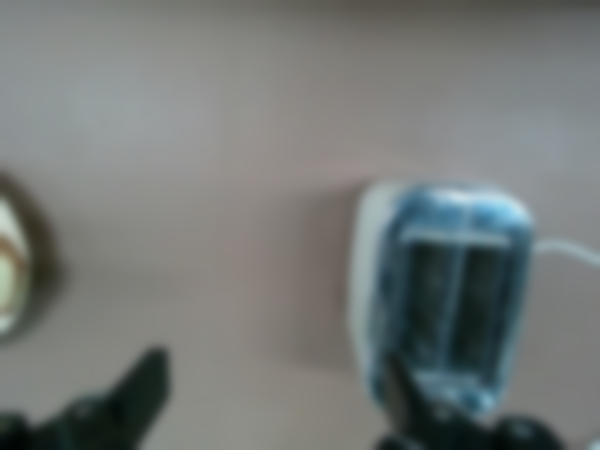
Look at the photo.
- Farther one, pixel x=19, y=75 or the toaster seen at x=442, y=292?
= pixel x=19, y=75
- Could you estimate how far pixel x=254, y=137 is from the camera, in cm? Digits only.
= 51.0
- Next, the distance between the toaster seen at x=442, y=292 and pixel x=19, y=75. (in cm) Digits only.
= 61.3
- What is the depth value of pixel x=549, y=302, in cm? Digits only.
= 54.8
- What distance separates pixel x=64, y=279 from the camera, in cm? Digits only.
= 54.6
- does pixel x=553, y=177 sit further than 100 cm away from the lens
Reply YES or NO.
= NO
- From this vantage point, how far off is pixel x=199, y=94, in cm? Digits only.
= 50.1
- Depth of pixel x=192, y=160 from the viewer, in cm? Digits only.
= 51.6
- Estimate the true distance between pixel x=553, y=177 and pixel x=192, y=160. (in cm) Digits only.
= 51.9
